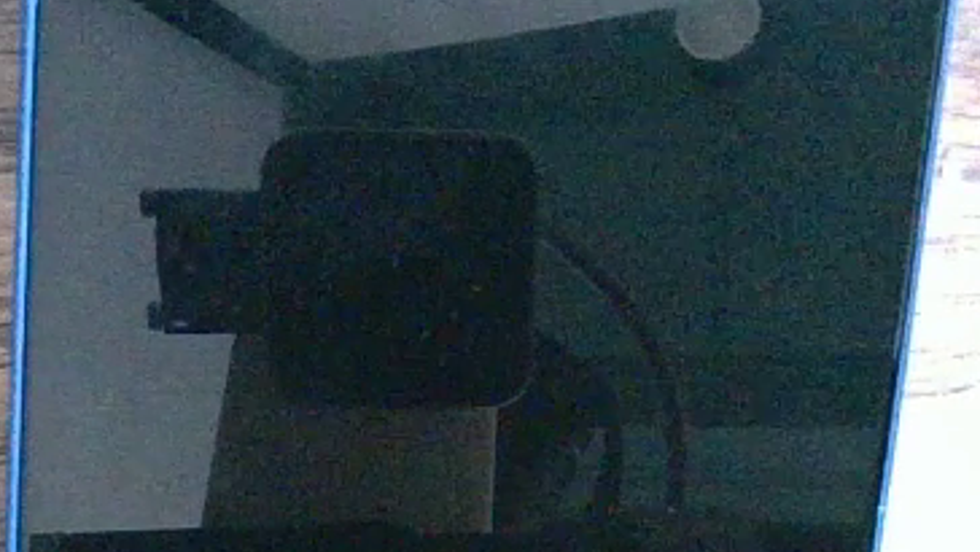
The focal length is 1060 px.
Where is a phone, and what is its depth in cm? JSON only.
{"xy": [477, 111], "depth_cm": 8.0}
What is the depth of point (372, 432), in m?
0.083
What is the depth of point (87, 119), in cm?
7.8
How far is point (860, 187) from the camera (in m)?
0.084
